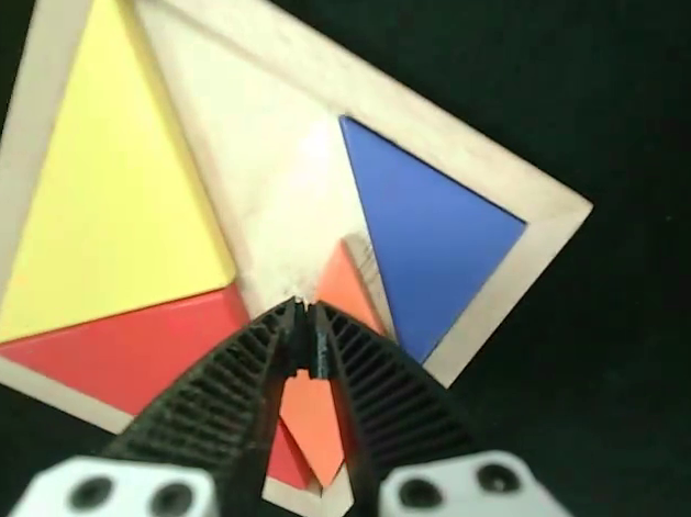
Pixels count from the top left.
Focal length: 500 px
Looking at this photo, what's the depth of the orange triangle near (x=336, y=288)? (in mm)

120 mm

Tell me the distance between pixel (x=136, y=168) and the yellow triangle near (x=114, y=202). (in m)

0.01 m

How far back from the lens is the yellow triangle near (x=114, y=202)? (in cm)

11 cm

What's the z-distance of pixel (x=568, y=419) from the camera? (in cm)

14 cm

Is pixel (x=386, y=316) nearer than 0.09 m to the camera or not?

No

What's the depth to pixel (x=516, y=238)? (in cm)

11 cm

